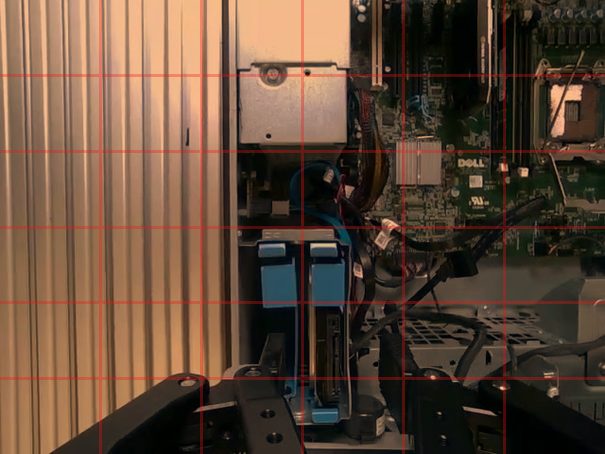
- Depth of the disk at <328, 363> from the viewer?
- around 23.7 cm
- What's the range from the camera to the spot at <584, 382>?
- around 29.1 cm
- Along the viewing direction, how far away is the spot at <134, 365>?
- around 38.4 cm
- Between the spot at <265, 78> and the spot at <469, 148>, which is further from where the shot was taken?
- the spot at <469, 148>
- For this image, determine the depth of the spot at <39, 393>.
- around 38.4 cm
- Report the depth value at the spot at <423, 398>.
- around 9.5 cm
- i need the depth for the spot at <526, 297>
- around 38.3 cm
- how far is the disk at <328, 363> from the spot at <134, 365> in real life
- around 24.7 cm
